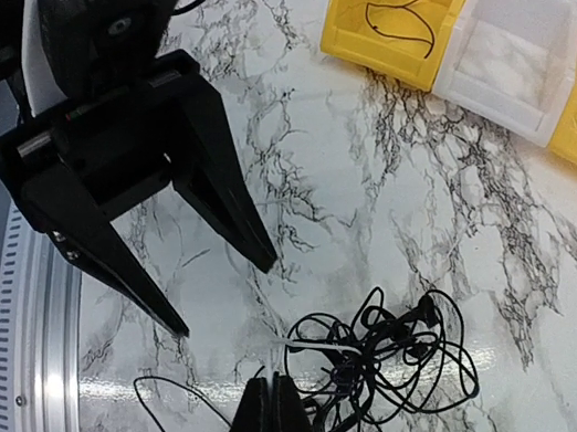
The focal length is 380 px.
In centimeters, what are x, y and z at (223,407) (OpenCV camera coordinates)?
(-4.9, 15.0, 27.1)

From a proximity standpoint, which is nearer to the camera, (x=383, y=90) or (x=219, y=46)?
(x=383, y=90)

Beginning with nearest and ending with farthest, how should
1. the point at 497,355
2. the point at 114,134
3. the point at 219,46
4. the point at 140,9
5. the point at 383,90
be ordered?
the point at 140,9 < the point at 114,134 < the point at 497,355 < the point at 383,90 < the point at 219,46

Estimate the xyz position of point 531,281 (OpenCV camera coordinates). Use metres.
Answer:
(0.204, 0.056, 0.274)

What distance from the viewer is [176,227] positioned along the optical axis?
335mm

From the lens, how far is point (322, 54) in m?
0.393

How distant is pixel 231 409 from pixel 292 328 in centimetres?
8.1

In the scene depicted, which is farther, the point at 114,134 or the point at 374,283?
the point at 374,283

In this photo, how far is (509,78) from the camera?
1.144 feet

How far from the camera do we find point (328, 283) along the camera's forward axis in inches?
11.78

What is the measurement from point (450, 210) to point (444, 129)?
0.083 meters

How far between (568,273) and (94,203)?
1.152ft

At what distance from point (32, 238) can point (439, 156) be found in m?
0.428

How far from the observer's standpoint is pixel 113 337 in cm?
30.2

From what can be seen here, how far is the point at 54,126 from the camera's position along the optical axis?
0.405 ft

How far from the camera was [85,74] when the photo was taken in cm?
9.3

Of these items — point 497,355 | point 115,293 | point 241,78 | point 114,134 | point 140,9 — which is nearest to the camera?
point 140,9

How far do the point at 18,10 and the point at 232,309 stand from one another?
25.5 cm

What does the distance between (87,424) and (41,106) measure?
11.25 inches

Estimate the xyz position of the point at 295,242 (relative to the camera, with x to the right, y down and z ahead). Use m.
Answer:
(0.006, 0.022, 0.316)

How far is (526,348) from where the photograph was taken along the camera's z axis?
0.255 metres

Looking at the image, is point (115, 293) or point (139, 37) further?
point (115, 293)

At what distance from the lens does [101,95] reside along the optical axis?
0.444ft
